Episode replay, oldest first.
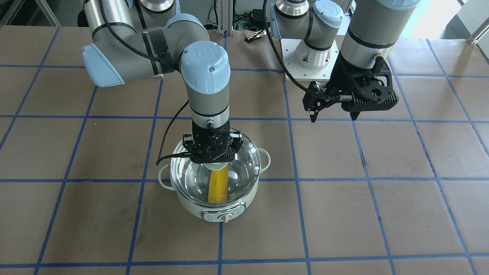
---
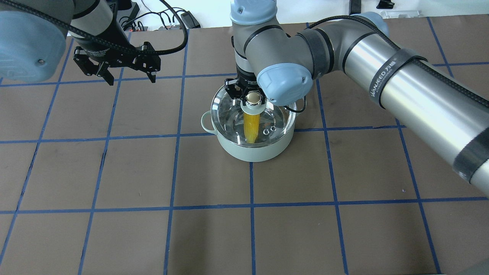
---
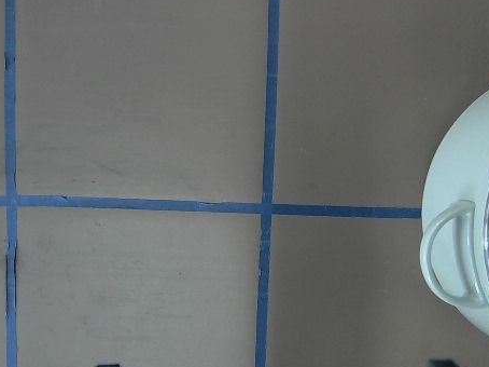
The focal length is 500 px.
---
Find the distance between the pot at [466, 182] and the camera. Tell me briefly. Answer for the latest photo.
The estimated depth of the pot at [466, 182] from the camera is 0.357 meters.
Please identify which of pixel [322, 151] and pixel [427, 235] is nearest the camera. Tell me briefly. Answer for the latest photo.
Pixel [322, 151] and pixel [427, 235] differ in depth, and the closer of them is pixel [427, 235].
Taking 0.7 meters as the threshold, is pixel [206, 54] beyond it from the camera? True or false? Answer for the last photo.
false
